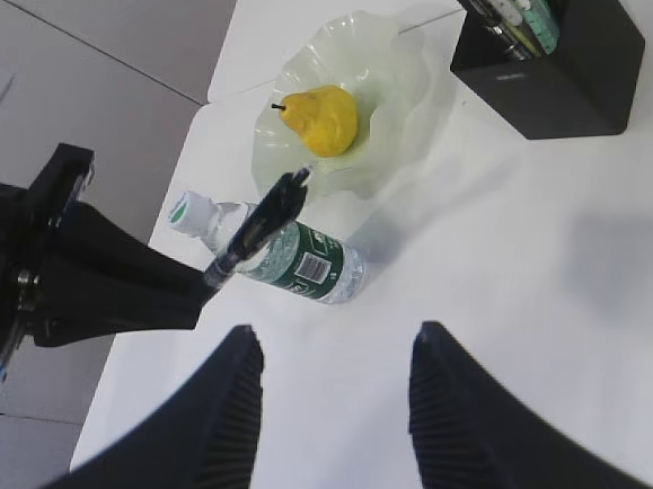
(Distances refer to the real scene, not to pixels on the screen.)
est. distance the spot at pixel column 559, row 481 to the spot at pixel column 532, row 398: 12 inches
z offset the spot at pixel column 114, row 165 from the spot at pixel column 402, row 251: 33 inches
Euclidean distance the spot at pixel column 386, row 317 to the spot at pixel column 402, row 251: 2 inches
